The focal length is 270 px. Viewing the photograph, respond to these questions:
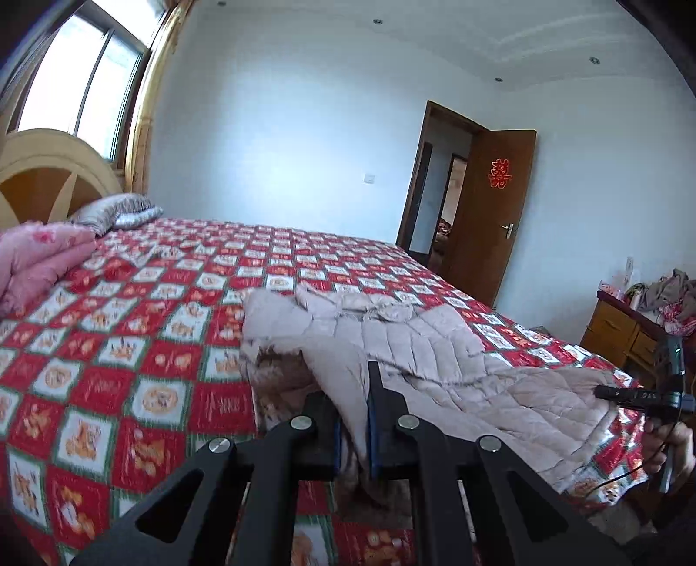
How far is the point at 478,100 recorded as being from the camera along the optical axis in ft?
7.25

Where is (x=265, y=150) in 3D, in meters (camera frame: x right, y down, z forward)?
(-0.769, -1.353, 2.075)

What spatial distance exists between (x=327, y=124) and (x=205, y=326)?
7.736 feet

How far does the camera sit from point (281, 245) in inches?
44.25

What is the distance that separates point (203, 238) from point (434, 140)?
4314 mm

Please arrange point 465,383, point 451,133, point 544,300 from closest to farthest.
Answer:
point 465,383, point 544,300, point 451,133

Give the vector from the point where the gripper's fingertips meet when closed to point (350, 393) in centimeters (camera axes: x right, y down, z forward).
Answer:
(0.0, 0.2, -3.2)

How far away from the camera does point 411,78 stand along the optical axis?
201.7 cm

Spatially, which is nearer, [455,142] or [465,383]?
[465,383]

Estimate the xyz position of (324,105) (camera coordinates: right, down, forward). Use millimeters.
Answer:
(-242, -1816, 2015)

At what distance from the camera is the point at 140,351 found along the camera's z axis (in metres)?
0.34

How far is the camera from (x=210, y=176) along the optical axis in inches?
79.85

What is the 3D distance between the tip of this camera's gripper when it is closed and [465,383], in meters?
0.34

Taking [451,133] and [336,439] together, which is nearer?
[336,439]

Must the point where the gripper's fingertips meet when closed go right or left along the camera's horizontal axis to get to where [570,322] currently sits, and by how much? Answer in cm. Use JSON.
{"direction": "right", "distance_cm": 179.3}

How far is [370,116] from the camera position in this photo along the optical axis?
2159 mm

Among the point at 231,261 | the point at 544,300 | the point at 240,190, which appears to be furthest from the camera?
the point at 240,190

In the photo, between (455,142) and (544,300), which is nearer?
(544,300)

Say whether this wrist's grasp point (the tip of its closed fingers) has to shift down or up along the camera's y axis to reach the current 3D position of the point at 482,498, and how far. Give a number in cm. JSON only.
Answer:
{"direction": "down", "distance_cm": 2.0}

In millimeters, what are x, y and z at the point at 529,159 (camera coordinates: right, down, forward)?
(1693, -1325, 1849)

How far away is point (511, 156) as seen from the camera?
205.7 cm

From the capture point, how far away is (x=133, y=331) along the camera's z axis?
36.6 centimetres

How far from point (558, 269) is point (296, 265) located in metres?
2.15

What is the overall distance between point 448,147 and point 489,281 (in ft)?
9.65

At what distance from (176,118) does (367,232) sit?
2.29m

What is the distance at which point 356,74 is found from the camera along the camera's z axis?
192.2 cm

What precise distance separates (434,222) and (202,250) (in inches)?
171.95
